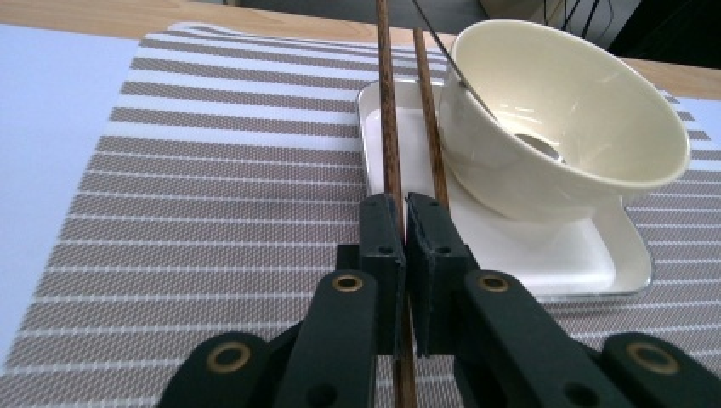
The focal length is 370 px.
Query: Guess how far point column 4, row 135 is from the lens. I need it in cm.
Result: 18.1 centimeters
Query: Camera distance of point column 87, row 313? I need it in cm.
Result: 14.2 centimeters
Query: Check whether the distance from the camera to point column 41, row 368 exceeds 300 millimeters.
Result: no
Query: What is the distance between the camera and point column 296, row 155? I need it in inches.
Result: 8.3 inches
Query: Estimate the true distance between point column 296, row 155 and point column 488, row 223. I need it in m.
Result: 0.114 meters
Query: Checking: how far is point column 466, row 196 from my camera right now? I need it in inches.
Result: 8.4 inches
